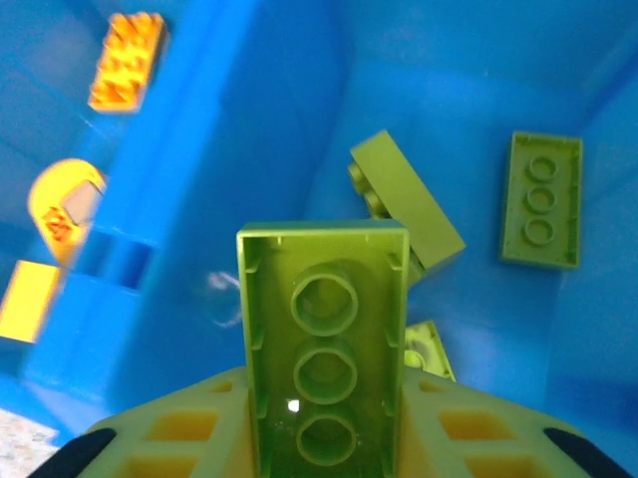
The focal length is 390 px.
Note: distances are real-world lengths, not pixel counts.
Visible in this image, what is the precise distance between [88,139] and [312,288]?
0.744 ft

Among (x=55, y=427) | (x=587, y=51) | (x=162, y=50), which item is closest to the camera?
(x=55, y=427)

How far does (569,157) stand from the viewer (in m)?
0.188

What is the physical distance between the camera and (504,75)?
208 millimetres

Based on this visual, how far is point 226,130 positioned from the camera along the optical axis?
10.8cm

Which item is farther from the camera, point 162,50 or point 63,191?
point 162,50

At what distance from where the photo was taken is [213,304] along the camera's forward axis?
12.4cm

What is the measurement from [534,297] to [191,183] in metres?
0.160

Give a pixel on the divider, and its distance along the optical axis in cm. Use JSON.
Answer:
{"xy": [229, 129], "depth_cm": 11.0}

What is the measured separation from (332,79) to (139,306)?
0.480ft

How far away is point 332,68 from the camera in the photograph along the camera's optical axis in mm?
187

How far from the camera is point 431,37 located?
0.664ft

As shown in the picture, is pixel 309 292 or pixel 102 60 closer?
pixel 309 292

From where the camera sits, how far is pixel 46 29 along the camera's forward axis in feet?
0.679

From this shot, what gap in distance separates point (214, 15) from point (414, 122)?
0.130m

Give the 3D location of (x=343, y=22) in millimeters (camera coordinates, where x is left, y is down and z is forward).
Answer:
(-11, -106, 186)

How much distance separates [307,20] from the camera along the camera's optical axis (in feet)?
0.476

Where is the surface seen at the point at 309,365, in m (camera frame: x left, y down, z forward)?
(0.002, 0.026, 0.082)
